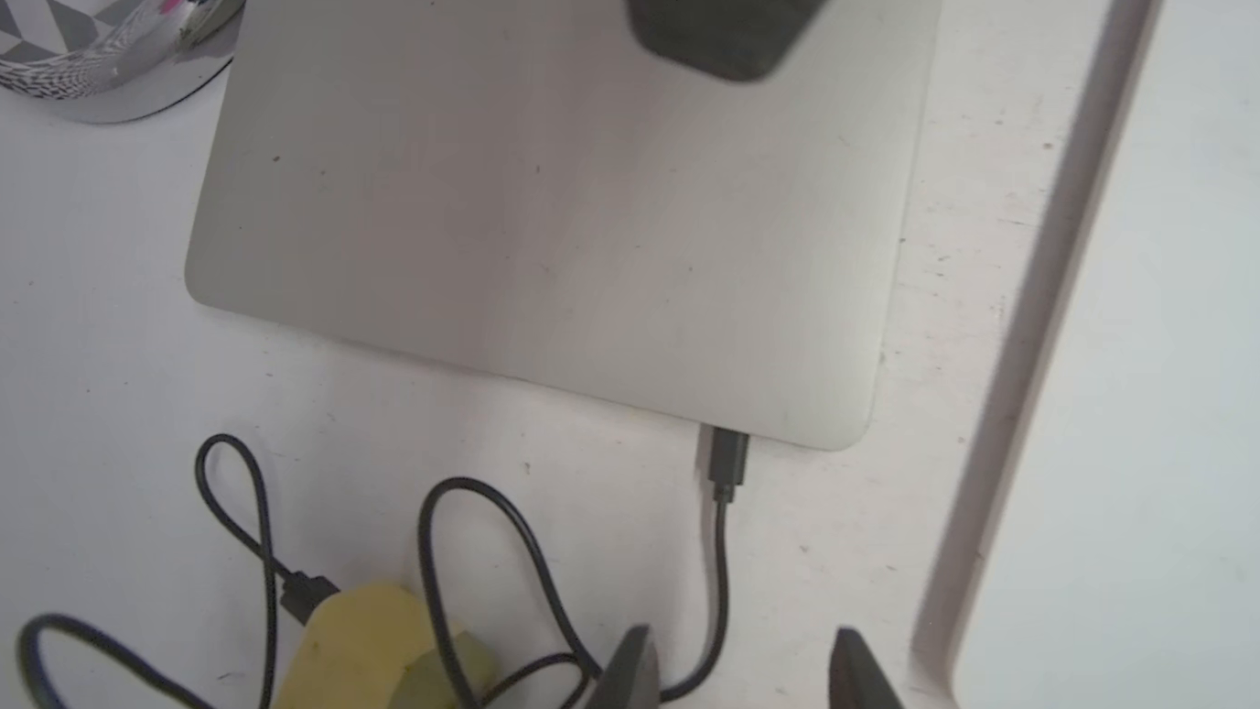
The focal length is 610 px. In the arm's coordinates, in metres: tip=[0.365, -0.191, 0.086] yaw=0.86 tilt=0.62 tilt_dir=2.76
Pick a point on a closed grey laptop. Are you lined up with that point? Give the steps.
Closed grey laptop: pixel (545, 179)
Going straight down, the gripper lands at: (758, 515)
Gap right in the picture ~ -0.054 m
Gap up in the picture ~ 0.083 m
Picture right, in the arm's axes = (cos(yaw), sin(yaw)) = (cos(0.86), sin(0.86)) = (0.652, 0.758)
Picture up, in the arm's axes = (-sin(yaw), cos(yaw)) = (-0.758, 0.652)
Move = gap right * picture right + gap up * picture up = -0.054 * (0.652, 0.758) + 0.083 * (-0.758, 0.652) = (-0.098, 0.013) m
New position = tip + move = (0.365, -0.191) + (-0.098, 0.013) = (0.267, -0.178) m
Length of the move = sqrt((-0.098)**2 + 0.013**2) = 0.099 m
Lined up (within 0.02 m)? 0.099 >= 0.02, so no
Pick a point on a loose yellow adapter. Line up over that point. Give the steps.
Loose yellow adapter: pixel (355, 682)
Going straight down, the gripper lands at: (758, 515)
Gap right in the picture ~ -0.095 m
Gap up in the picture ~ -0.035 m
Picture right, in the arm's axes = (cos(yaw), sin(yaw)) = (cos(0.86), sin(0.86)) = (0.652, 0.758)
Picture up, in the arm's axes = (-sin(yaw), cos(yaw)) = (-0.758, 0.652)
Move = gap right * picture right + gap up * picture up = -0.095 * (0.652, 0.758) + (-0.035) * (-0.758, 0.652) = (-0.035, -0.095) m
New position = tip + move = (0.365, -0.191) + (-0.035, -0.095) = (0.330, -0.286) m
Length of the move = sqrt((-0.035)**2 + (-0.095)**2) = 0.101 m
Lined up to begin with (within 0.02 m)? 0.101 >= 0.02, so no
